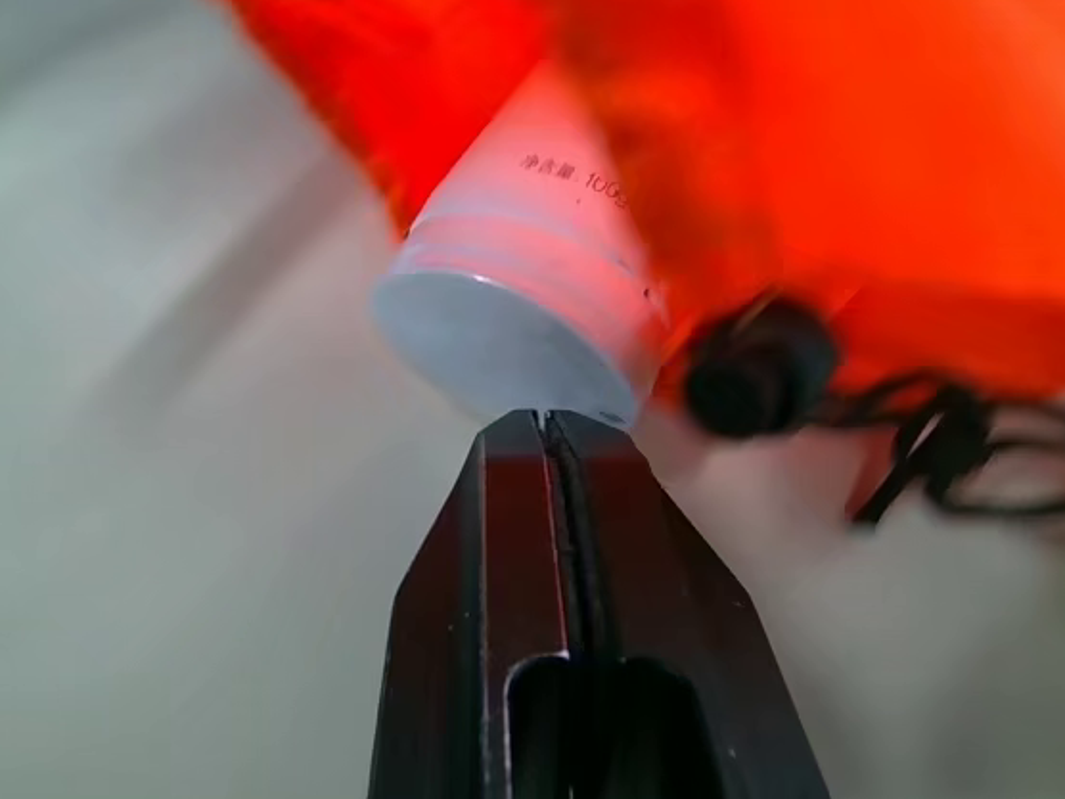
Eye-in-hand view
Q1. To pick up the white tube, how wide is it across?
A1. about 4.0 cm

